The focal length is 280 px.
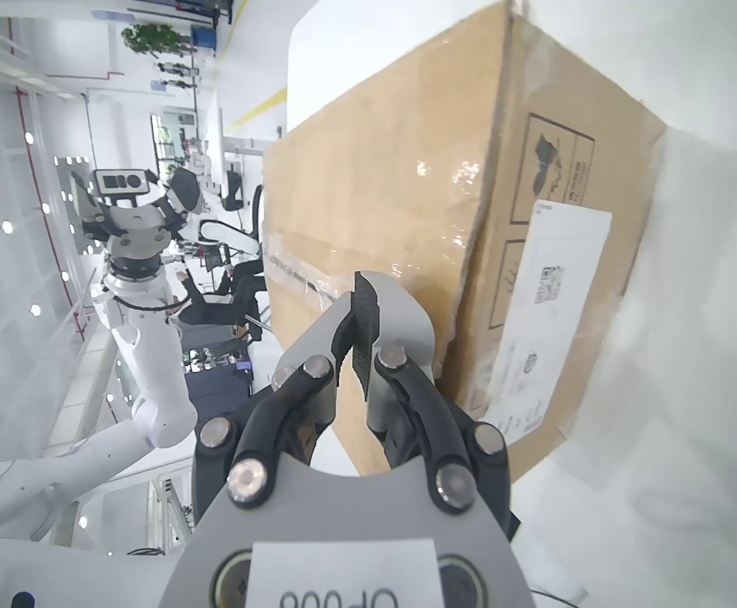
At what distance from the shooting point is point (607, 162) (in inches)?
4.41

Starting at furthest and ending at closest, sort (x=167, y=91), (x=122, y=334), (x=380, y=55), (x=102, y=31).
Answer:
(x=167, y=91) → (x=102, y=31) → (x=122, y=334) → (x=380, y=55)

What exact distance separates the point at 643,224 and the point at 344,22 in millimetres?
496

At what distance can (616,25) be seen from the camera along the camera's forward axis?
0.142 m

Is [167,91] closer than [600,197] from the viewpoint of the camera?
No

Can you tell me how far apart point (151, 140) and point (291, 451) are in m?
7.141

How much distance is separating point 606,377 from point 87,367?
7.297m

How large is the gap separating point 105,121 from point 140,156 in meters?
0.795

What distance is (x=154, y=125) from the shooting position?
16.527 feet

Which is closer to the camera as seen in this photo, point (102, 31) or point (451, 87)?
point (451, 87)

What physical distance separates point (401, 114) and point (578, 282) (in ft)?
0.380

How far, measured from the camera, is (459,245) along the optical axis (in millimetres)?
95

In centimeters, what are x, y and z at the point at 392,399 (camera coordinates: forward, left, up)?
(8.0, -1.0, -3.2)

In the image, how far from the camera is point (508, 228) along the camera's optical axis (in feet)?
0.305

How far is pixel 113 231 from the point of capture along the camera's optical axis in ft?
0.994

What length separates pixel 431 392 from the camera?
2.95 inches

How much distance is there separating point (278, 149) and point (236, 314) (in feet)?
7.521

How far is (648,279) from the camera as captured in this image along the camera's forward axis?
154 millimetres

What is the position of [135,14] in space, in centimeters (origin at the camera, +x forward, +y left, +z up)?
(360.8, 335.8, 415.1)

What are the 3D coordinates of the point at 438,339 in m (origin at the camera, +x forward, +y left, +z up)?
(0.107, -0.031, -0.019)

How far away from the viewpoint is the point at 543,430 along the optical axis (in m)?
0.174

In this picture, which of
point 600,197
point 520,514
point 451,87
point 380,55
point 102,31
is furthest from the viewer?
point 102,31

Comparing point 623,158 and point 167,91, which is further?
point 167,91
